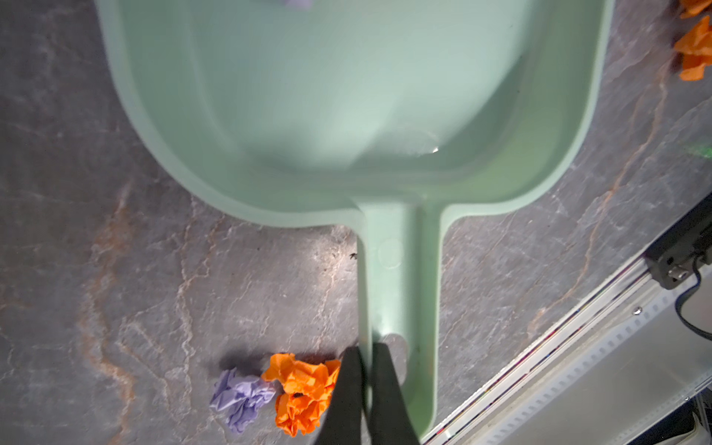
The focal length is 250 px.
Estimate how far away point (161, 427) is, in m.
0.15
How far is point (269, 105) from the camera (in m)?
0.09
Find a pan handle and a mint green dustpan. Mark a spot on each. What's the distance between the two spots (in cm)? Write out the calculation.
Pan handle: pixel (399, 234), depth: about 8.8 cm
Mint green dustpan: pixel (389, 118), depth: about 10.2 cm
Difference across the image: about 4.3 cm
Depth difference = 10.2 - 8.8 = 1.4 cm
Straight-line distance = sqrt(difference across the image^2 + depth difference^2) = sqrt(4.3^2 + 1.4^2) = 4.5 cm
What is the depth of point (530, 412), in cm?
30.1
